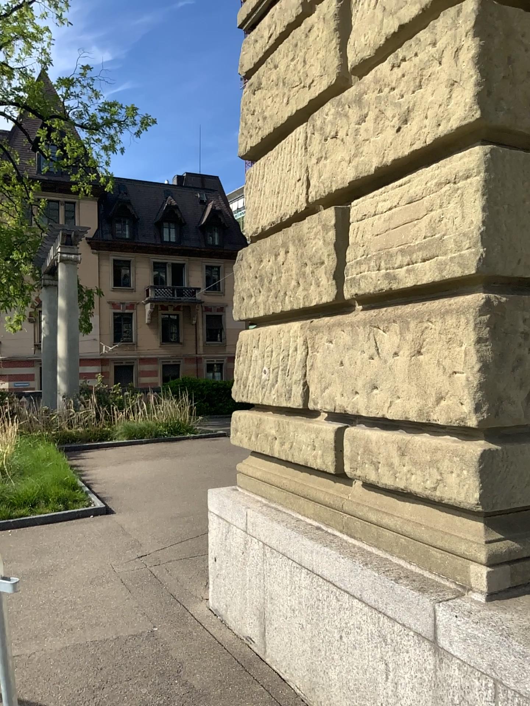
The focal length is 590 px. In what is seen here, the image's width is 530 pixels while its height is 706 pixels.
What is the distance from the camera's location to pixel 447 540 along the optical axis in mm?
2066

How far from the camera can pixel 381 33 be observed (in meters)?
2.41

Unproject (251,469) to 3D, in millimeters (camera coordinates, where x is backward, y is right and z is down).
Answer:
(-3445, -74, 722)

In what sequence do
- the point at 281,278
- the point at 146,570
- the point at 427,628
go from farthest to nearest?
the point at 146,570 > the point at 281,278 > the point at 427,628

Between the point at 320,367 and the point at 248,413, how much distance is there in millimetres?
853

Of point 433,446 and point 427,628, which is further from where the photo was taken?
point 433,446

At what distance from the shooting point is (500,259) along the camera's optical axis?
193 centimetres

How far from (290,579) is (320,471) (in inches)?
20.1

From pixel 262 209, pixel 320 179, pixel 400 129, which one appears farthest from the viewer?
pixel 262 209

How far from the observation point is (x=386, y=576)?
220 centimetres

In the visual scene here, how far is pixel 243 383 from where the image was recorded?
3498mm

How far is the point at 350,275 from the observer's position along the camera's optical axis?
102 inches

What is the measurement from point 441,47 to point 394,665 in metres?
2.18

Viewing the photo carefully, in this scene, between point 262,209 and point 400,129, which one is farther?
point 262,209

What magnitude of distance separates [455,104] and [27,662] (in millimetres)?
3288

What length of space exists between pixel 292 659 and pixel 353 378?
4.41 feet

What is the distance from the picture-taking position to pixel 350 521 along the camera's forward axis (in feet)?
8.43

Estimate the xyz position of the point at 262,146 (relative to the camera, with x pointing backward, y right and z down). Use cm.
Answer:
(-356, -1, -120)

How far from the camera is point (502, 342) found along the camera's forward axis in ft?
6.15

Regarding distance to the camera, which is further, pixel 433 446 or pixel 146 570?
pixel 146 570

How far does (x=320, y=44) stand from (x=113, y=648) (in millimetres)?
3292

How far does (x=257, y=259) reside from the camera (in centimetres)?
340

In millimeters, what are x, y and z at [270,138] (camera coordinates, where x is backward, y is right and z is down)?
(-3438, 39, -1210)
